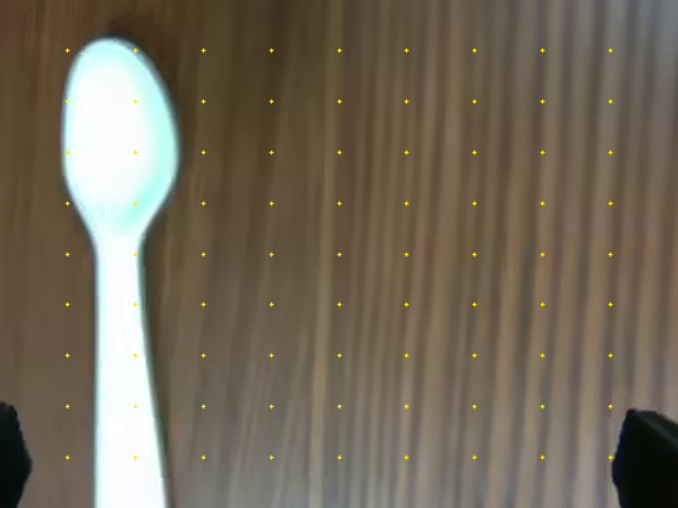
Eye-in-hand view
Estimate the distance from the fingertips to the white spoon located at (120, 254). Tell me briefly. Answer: It measures 110 mm.
